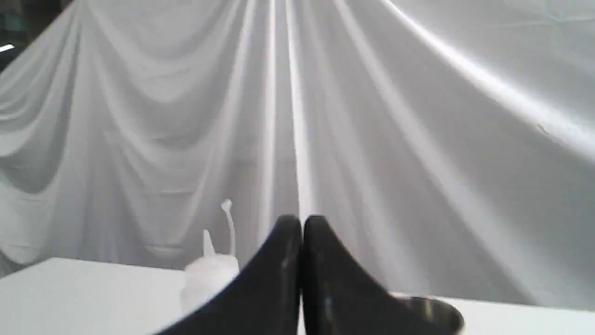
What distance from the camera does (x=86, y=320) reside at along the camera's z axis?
674 millimetres

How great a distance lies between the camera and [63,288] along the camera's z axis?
0.802m

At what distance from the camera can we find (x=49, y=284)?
826 millimetres

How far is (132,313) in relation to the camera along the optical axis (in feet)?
2.248

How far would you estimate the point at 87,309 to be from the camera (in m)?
0.713

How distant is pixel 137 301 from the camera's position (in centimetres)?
73.0

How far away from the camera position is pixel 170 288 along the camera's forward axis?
774 mm
